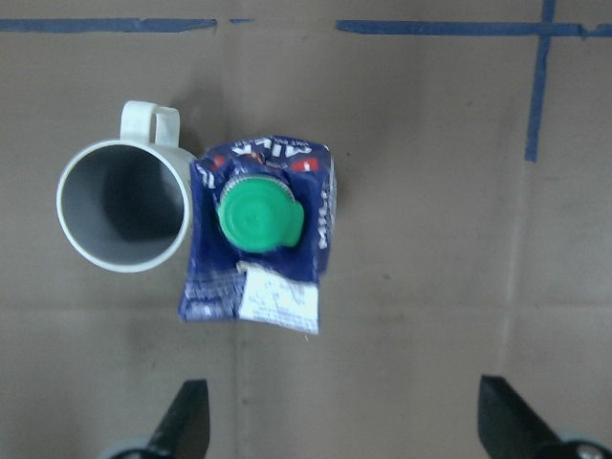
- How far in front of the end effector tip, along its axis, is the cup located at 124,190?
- Approx. 7.5 in
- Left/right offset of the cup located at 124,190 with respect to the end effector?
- Left: 6.1 in
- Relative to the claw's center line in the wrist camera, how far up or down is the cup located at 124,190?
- Up: 2.7 in
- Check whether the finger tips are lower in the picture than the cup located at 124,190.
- Yes
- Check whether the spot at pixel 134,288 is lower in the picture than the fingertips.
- No
